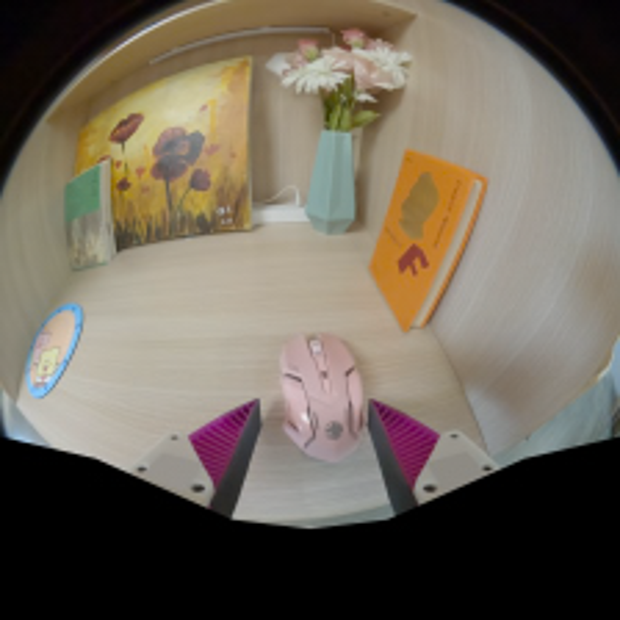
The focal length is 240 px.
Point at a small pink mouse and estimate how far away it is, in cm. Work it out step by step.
Pixel: (322, 383)
Endpoints: (287, 400), (362, 395)
Span in the image = sqrt((362 - 287)**2 + (400 - 395)**2) = 75 px
Actual span ~ 5.7 cm
Depth = focal length * actual span / span in the image = 240 * 5.7 / 75 = 18.2 cm
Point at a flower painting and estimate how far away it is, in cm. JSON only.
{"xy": [178, 150], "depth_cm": 33.4}
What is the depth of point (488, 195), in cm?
15.6
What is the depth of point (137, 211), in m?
0.38
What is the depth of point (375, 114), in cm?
29.9
